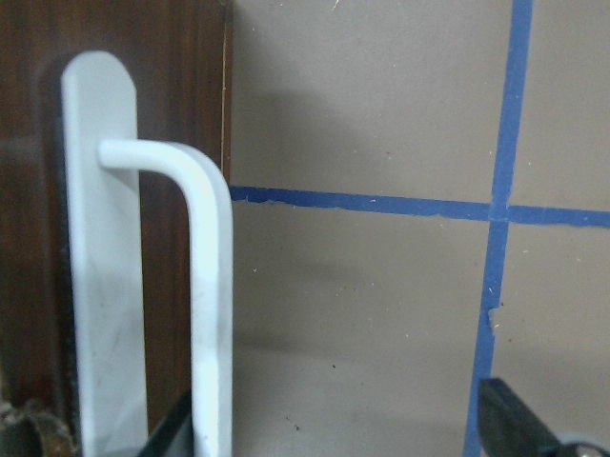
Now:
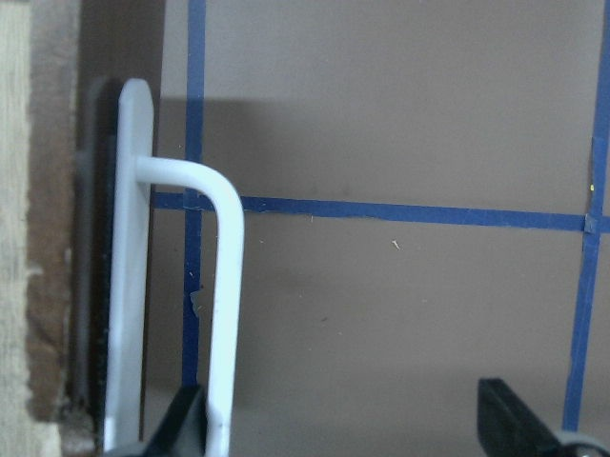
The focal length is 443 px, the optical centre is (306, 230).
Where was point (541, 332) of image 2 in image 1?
out of view
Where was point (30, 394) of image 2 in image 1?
out of view
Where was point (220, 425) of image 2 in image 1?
moved
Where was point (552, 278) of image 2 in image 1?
out of view
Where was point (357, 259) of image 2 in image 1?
out of view
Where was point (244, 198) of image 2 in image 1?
[562, 210]
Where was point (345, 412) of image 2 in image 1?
out of view
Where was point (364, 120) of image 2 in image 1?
out of view
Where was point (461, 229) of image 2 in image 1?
out of view
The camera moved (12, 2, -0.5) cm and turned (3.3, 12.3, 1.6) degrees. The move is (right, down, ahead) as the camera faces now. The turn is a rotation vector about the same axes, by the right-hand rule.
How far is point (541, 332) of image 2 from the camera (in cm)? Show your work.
In image 1: out of view, so can't triangulate
Estimated depth ≈ 26.7 cm
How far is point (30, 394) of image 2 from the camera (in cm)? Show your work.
In image 1: out of view, so can't triangulate
Estimated depth ≈ 11.5 cm
